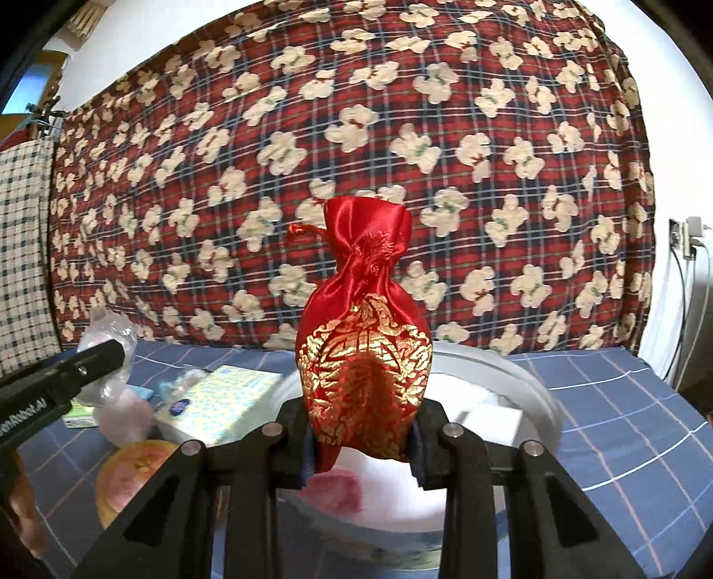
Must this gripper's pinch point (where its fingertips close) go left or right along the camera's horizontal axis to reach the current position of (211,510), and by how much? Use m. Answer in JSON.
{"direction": "left", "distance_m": 0.043}

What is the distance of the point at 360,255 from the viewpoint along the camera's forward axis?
9.8 centimetres

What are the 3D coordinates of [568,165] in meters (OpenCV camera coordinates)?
(0.354, -0.240, 0.315)

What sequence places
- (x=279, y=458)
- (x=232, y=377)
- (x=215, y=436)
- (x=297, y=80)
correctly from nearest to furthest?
(x=279, y=458) < (x=215, y=436) < (x=232, y=377) < (x=297, y=80)

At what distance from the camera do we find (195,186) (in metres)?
0.380

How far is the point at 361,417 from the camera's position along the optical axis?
0.284 ft

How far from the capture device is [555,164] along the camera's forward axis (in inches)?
12.72

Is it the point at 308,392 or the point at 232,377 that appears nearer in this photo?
the point at 308,392

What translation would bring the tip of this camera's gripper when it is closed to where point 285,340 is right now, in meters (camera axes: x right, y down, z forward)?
(-0.129, 0.022, 0.333)

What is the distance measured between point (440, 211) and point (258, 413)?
356mm

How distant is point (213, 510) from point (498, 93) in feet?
1.810

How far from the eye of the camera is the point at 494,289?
15.93 inches

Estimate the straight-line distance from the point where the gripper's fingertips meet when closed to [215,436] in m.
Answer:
0.159

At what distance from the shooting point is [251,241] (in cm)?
40.2

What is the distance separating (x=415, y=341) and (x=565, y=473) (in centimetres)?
6.4

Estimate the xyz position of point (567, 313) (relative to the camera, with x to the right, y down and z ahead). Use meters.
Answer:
(0.377, 0.013, 0.394)

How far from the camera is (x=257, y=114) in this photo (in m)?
0.344

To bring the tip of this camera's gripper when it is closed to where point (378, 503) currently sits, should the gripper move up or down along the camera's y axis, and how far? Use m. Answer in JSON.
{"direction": "down", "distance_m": 0.118}

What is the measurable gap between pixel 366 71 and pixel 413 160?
0.173 m

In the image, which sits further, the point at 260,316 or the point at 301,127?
the point at 260,316

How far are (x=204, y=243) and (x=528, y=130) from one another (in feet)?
1.912

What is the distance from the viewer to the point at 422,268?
16.02 inches

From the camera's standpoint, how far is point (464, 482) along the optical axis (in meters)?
0.055

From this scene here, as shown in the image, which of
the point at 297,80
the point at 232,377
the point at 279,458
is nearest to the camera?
the point at 279,458

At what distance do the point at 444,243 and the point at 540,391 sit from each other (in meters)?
0.254

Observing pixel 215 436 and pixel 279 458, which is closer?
pixel 279 458

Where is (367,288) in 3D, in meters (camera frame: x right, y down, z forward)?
(0.003, -0.006, 0.094)
